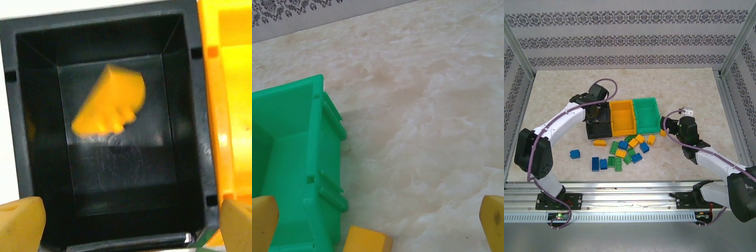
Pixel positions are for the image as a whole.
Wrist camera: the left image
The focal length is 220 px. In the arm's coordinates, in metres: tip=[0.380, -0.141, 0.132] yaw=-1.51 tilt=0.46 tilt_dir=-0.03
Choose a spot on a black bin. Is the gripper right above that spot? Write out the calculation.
Black bin: at (11, 103)
Where the gripper would land: (126, 165)
Error right in the picture ≈ -0.071 m
Error up in the picture ≈ 0.049 m
Picture right, in the arm's axes = (cos(yaw), sin(yaw)) = (cos(-1.51), sin(-1.51)) = (0.061, -0.998)
Picture up, in the arm's axes = (-sin(yaw), cos(yaw)) = (0.998, 0.061)
Move = error right × picture right + error up × picture up = -0.071 × (0.061, -0.998) + 0.049 × (0.998, 0.061) = (0.045, 0.074) m
Target = tip + move = (0.380, -0.141) + (0.045, 0.074) = (0.425, -0.067) m
Distance to move = √(0.045² + 0.074²) = 0.087 m
Lined up (within 0.02 m)? 0.087 ≥ 0.02, so no
